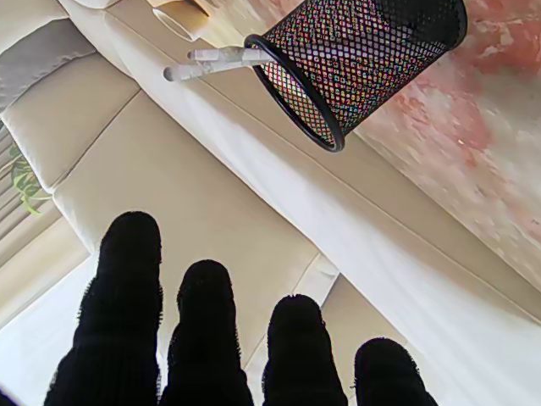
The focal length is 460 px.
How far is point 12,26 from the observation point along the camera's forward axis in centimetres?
82.2

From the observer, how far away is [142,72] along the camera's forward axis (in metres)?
0.719

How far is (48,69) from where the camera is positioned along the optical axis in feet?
2.503

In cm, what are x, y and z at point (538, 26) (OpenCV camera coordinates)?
(12.6, -8.5, 24.3)

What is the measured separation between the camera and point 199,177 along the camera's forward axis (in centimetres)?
62.8

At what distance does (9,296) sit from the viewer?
59.6 centimetres

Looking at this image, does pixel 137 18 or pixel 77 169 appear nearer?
pixel 77 169

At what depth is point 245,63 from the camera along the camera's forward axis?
0.933 ft

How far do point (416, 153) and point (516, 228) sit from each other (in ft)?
0.357

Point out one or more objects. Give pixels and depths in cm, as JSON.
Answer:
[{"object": "holder", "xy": [359, 37], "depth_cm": 27.8}]

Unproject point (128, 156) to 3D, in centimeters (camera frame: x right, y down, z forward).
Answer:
(-21.2, -7.0, 66.2)

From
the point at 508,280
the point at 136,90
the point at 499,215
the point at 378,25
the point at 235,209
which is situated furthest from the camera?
the point at 136,90

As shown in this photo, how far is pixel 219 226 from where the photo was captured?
0.589 meters

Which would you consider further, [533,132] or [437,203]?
[437,203]

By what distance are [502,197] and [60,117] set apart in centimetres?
62.5

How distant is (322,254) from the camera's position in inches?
21.75

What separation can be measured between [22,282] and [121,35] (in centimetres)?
45.0

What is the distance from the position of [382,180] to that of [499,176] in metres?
0.191
